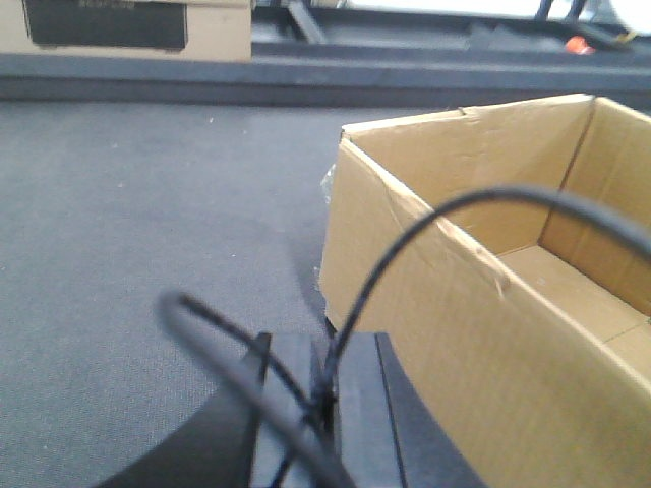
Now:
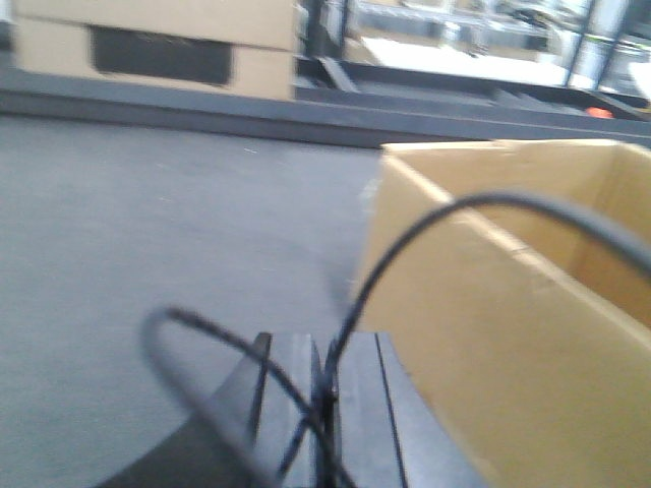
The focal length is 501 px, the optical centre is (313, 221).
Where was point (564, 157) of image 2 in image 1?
[534, 117]
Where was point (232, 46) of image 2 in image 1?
[183, 6]
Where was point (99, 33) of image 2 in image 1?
[33, 3]
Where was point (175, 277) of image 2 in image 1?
[134, 273]
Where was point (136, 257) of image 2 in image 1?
[91, 254]
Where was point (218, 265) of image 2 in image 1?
[179, 256]
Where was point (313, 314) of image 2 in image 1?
[282, 302]
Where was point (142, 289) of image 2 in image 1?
[99, 290]
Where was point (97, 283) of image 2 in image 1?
[49, 288]
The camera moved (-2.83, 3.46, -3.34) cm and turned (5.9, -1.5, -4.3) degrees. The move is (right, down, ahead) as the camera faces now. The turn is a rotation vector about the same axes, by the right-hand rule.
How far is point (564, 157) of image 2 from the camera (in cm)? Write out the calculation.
Same point in image 1: (534, 117)
Lens distortion: small
Without the rotation = (534, 117) rotated by (-5.9, 1.5, 4.3) degrees = (552, 186)
Disparity in y = 186 - 157 = 29 px
Pixels from centre = 186 - 221 = -35 px
Depth = (focal length × move down - pixels from centre × move ahead) / disparity = (501 × 3.46 - (-35) × (-3.34)) / 29 = (1733.46 - 116.9) / 29 = 1616.56 / 29 = 55.7 cm
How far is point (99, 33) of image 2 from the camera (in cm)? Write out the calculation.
Same point in image 1: (33, 3)
Lens distortion: small
Without the rotation = (33, 3) rotated by (-5.9, 1.5, 4.3) degrees = (75, 46)
Disparity in x = 75 - 99 = -24 px
Pixels from centre = 75 - 313 = -238 px
Depth = (focal length × move right - pixels from centre × move ahead) / disparity = (501 × (-2.83) - (-238) × (-3.34)) / (-24) = (-1417.83 - 794.92) / (-24) = -2212.75 / (-24) = 92.2 cm
